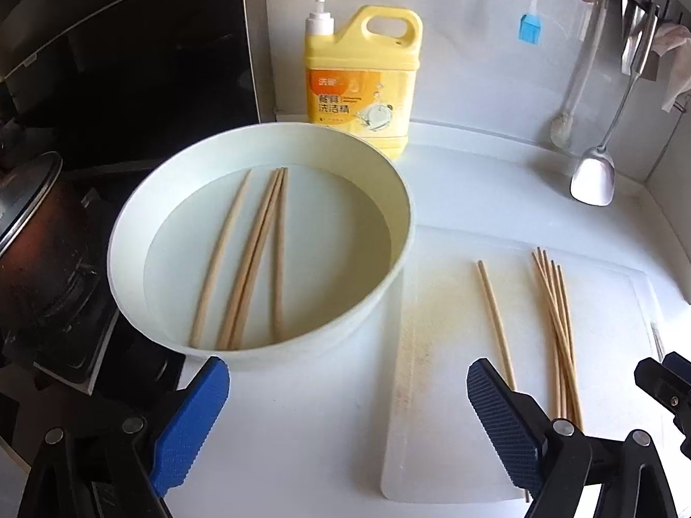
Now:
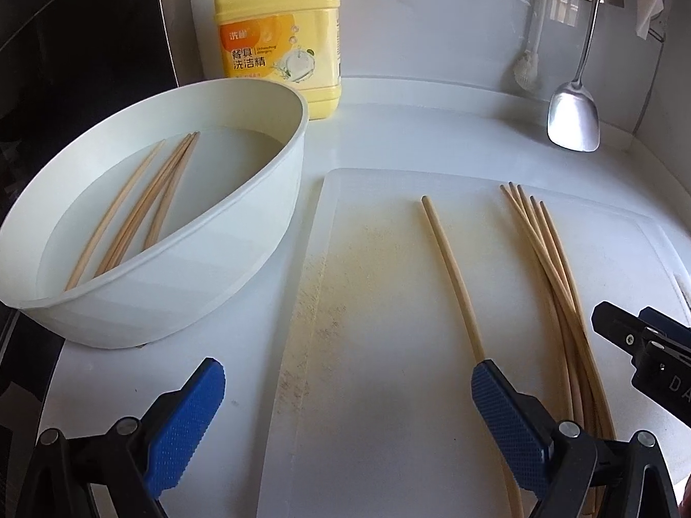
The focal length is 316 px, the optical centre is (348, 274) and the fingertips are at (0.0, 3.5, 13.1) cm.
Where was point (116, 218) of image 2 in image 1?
[230, 247]
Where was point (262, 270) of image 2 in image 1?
[370, 314]
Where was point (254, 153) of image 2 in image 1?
[346, 202]
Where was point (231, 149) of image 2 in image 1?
[323, 192]
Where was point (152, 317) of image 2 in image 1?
[288, 350]
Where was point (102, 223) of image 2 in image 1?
[217, 251]
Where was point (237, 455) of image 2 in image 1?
[359, 440]
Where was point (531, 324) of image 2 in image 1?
[542, 363]
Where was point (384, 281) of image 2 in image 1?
[455, 326]
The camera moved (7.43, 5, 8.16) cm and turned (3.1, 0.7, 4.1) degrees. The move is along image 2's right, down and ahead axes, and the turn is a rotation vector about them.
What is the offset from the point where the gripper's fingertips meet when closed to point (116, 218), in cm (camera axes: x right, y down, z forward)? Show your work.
Match in image 1: (230, 247)
Lens distortion: too large to triangulate
Depth by eye ≈ 21.1 cm
Right of the camera ≈ -19.7 cm
Down from the camera ≈ -4.7 cm
Offset = (right, down, depth) - fingertips = (-19.7, -4.7, 21.1) - (0.0, 3.5, 13.1) = (-19.7, -8.2, 8.0) cm
Is that point where the fingertips would close? no
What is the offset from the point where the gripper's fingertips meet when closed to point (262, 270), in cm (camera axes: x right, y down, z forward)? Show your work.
Match in image 1: (370, 314)
Lens distortion: small
With the camera's turn undone = (370, 314) rotated by (-3.1, -0.7, -4.1) degrees = (370, 330)
Disparity in x = 370 - 262 = 108 px
Pixels from centre = 370 - 348 = 22 px
Depth = (focal length · move right - pixels from centre · move ahead) / disparity = (316 · 7.43 - 22 · 8.16) / 108 = (2347.88 - 179.52) / 108 = 2168.36 / 108 = 20.1 cm
Right of the camera ≈ -5.7 cm
Down from the camera ≈ -0.3 cm
Offset = (right, down, depth) - fingertips = (-5.7, -0.3, 20.1) - (0.0, 3.5, 13.1) = (-5.7, -3.8, 7.0) cm
Is that point where the fingertips would close? no
